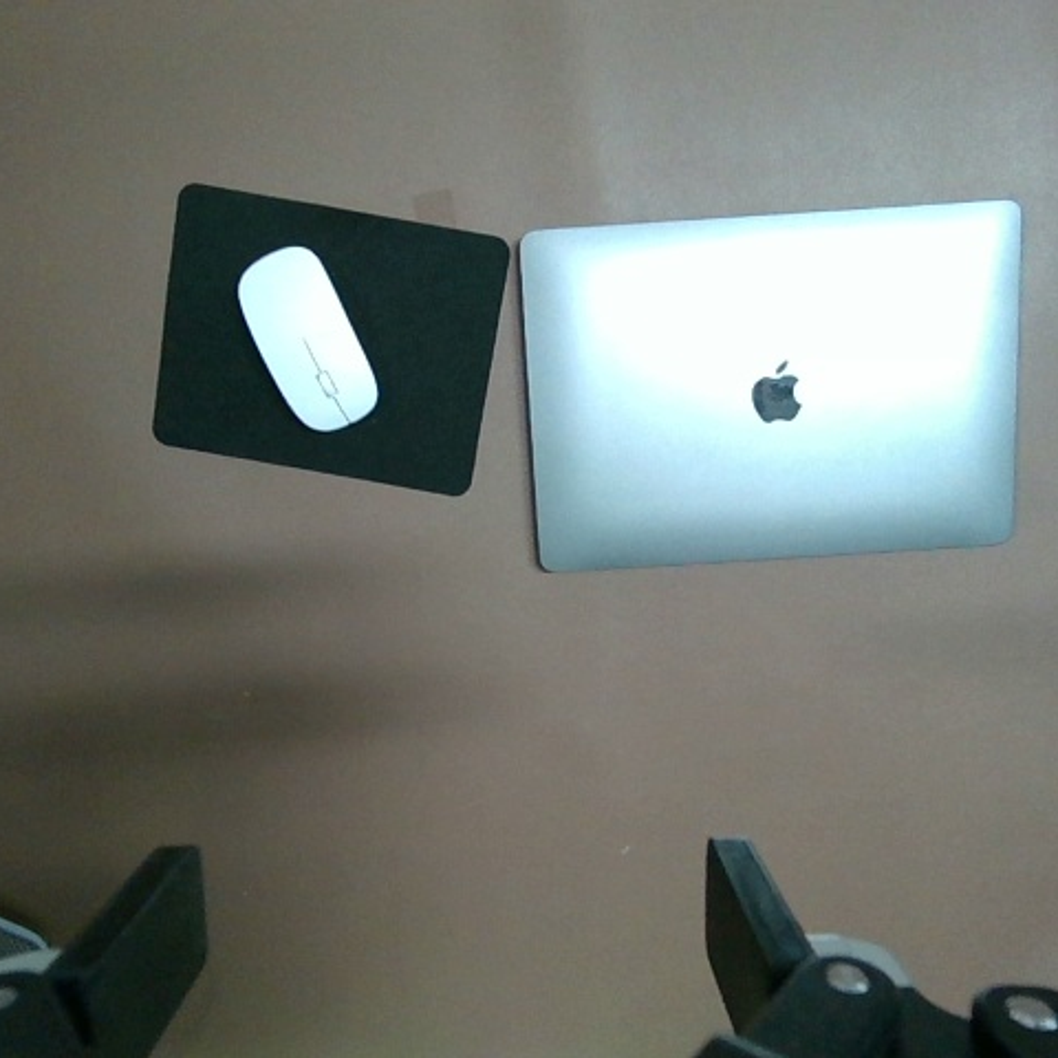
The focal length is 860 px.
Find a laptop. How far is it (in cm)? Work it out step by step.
Location: (759, 386)
Endpoints: (530, 402), (1016, 372)
Size in the image = sqrt((1016 - 530)^2 + (402 - 372)^2) = 487 px
Physical size: about 30.3 cm
Distance = focal length * physical size / size in the image = 860 * 30.3 / 487 = 53.5 cm
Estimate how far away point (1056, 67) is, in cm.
50.2
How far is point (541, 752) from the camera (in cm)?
57.6
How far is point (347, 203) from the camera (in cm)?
52.0
